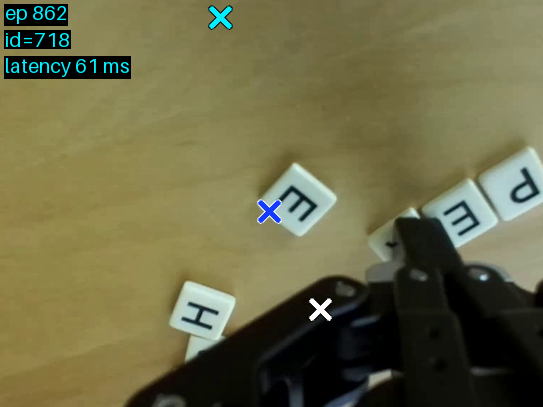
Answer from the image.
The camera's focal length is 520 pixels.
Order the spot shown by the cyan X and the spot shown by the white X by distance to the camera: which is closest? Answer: the spot shown by the white X
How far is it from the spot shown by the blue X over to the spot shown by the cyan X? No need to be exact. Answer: approximately 6 centimetres
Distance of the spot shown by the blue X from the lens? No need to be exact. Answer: approximately 17 centimetres
